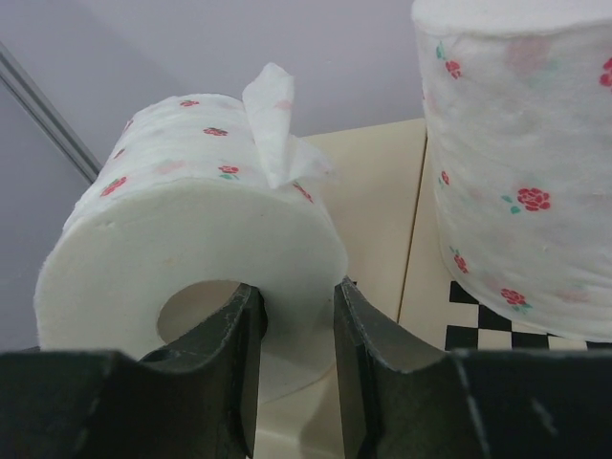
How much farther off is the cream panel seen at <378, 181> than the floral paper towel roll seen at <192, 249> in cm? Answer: approximately 14.1 centimeters
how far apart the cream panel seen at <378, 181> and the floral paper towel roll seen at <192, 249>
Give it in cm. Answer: approximately 16.8 centimeters
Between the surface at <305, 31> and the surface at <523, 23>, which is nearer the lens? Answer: the surface at <523, 23>
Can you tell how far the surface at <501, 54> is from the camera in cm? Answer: approximately 8.8 centimeters
